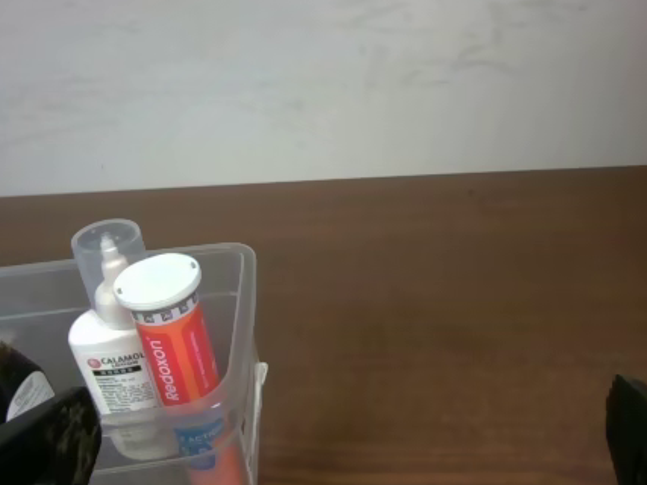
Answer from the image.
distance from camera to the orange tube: 21 cm
